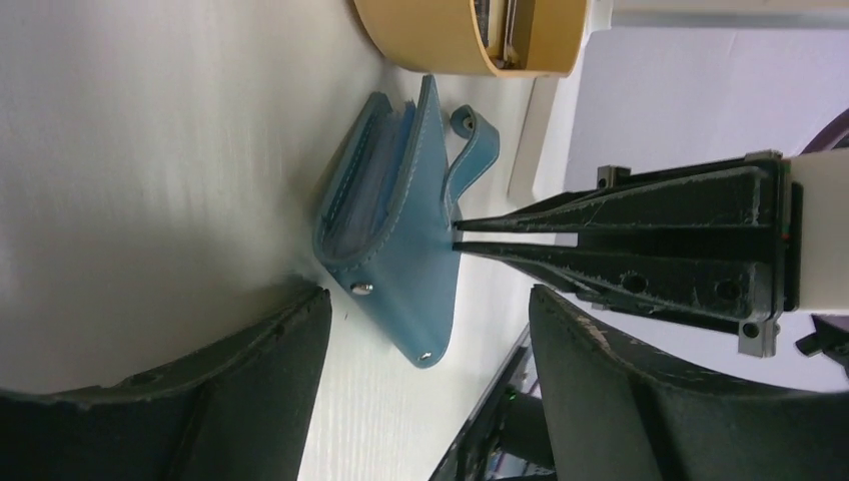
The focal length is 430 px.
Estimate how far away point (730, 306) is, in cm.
15.6
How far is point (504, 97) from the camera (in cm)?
28.5
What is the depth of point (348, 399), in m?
0.181
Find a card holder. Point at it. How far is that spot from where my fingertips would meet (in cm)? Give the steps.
Where the fingertips would meet: at (425, 296), depth ≈ 14.9 cm
Card holder: at (384, 237), depth ≈ 12.4 cm
Ahead = object depth - fingertip depth = 12.4 - 14.9 = -2.5 cm
Right of the fingertips ≈ -1.1 cm
Down from the fingertips ≈ -2.0 cm
Total distance = sqrt(ahead^2 + right^2 + down^2) = sqrt((-2.5)^2 + (-1.1)^2 + (-2.0)^2) = 3.4 cm
